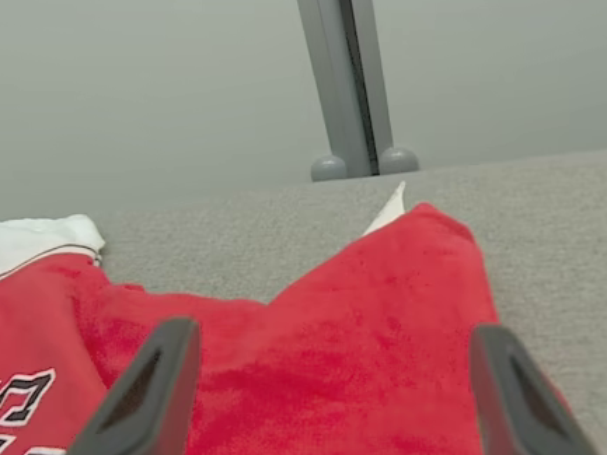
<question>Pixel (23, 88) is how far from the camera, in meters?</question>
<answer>Approximately 0.720 m</answer>
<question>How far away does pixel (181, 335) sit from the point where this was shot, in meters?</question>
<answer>Approximately 0.100 m</answer>
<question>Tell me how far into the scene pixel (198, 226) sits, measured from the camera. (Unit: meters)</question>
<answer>Approximately 0.390 m</answer>
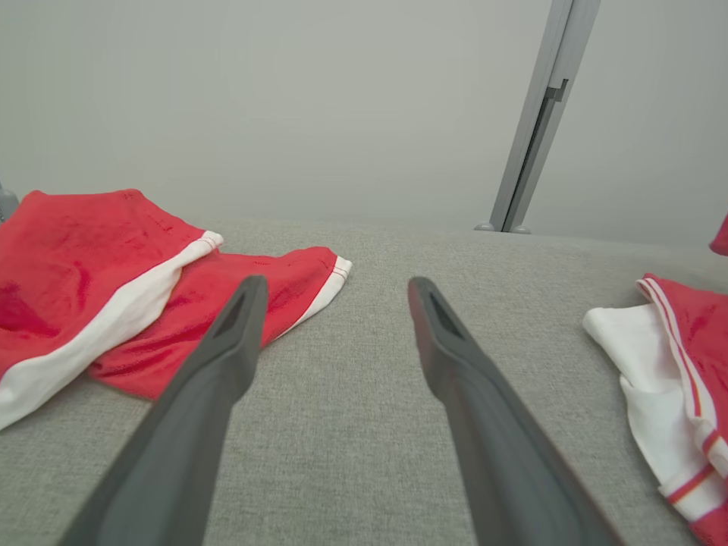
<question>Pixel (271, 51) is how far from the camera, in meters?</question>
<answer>Approximately 0.562 m</answer>
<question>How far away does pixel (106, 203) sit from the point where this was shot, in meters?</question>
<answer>Approximately 0.243 m</answer>
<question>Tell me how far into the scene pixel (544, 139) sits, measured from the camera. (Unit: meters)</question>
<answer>Approximately 0.638 m</answer>
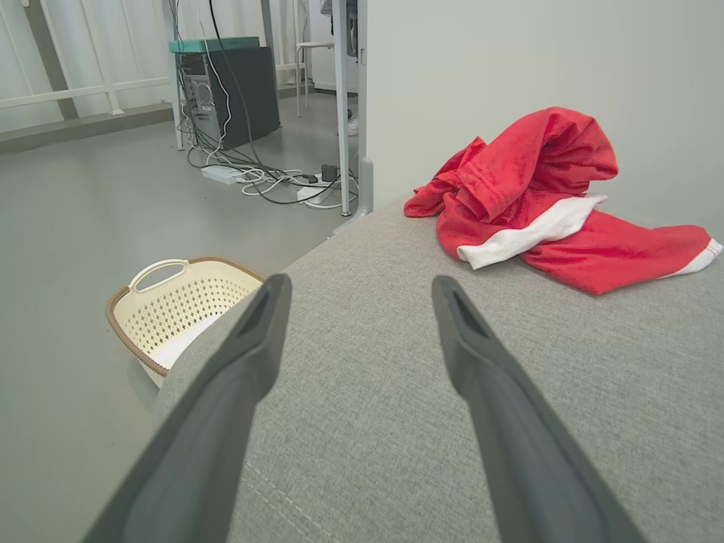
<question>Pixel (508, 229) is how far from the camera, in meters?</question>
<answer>Approximately 0.308 m</answer>
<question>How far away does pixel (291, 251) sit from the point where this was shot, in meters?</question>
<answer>Approximately 1.191 m</answer>
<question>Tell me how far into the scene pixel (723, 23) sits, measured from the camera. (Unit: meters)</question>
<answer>Approximately 0.497 m</answer>
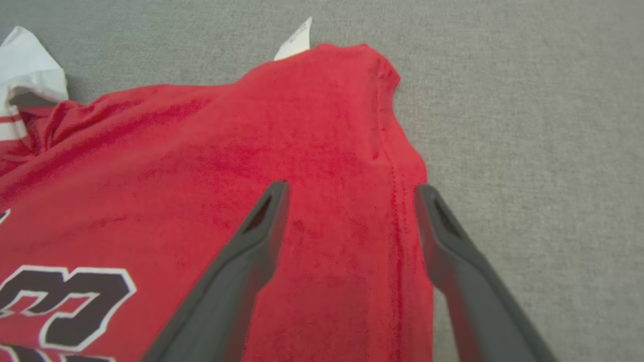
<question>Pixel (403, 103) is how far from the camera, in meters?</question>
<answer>Approximately 0.187 m</answer>
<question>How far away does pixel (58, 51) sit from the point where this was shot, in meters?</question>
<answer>Approximately 0.249 m</answer>
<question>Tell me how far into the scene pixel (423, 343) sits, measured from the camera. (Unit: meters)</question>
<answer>Approximately 0.131 m</answer>
